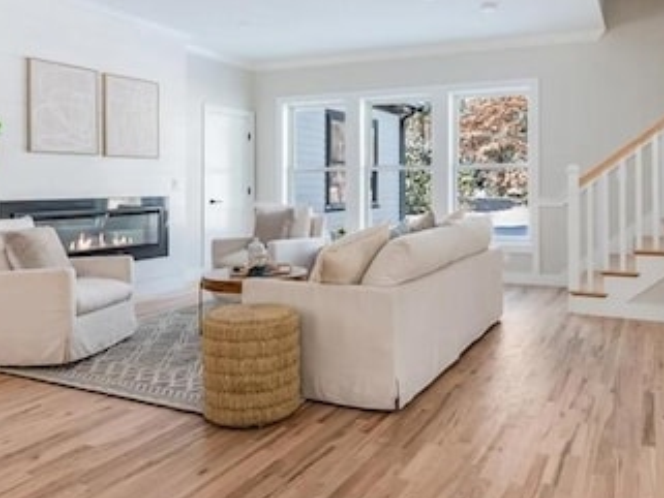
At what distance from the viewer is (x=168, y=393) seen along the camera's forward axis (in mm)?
3396

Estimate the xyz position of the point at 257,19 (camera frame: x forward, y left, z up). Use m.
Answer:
(5.65, 0.69, 2.17)

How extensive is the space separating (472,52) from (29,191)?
448cm

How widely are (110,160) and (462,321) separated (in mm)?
3605

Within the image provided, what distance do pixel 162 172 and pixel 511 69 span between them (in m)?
3.81

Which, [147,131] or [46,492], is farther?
[147,131]

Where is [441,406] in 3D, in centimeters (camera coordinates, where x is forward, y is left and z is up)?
(308, -56, -76)

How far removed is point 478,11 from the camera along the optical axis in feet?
17.1

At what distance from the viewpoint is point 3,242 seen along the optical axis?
13.2 feet

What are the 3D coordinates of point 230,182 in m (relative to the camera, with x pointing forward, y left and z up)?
(7.60, 1.20, 0.84)

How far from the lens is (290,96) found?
7.67m

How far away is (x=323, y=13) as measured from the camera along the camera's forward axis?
5378mm

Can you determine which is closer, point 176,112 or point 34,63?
point 34,63

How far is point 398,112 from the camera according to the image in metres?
7.33

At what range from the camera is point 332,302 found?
3098 millimetres

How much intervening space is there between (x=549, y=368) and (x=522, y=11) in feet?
10.9

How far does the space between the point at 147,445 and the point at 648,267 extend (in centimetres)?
373

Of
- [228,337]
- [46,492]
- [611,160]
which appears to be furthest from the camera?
[611,160]

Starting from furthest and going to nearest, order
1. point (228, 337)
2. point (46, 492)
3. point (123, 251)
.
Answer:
point (123, 251) > point (228, 337) > point (46, 492)

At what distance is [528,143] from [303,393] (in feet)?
14.1

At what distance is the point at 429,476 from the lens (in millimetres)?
2383

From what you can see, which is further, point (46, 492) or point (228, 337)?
point (228, 337)

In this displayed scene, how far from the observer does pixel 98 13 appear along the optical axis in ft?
17.9
